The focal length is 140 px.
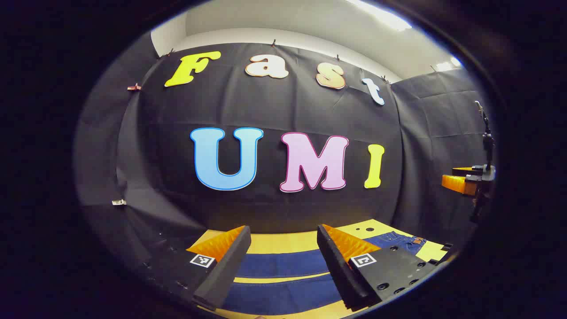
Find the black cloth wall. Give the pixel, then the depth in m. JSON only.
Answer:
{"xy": [283, 110], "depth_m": 0.560}

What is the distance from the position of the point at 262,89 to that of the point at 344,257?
65.5 cm

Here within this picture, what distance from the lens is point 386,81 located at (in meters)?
0.635

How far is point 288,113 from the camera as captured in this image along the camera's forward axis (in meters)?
0.563

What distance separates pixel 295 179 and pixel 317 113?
349mm

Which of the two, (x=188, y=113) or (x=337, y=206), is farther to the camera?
(x=337, y=206)

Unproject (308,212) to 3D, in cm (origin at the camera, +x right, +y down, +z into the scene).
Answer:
(12.1, 26.7, 63.2)

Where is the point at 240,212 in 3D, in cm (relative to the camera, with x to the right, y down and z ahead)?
(-19.6, 25.8, 59.0)

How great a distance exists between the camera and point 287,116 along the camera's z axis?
563 millimetres

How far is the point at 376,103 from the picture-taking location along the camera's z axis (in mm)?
631

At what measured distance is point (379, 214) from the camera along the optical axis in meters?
0.715

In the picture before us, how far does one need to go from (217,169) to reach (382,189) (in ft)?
2.955

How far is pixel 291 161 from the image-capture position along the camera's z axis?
1.913 feet

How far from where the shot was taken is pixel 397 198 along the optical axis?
0.723 metres

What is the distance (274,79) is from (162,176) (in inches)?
28.99

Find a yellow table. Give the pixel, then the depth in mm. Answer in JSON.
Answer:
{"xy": [283, 241], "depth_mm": 564}

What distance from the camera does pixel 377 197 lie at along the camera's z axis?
2.295 feet

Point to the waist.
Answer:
(401, 241)
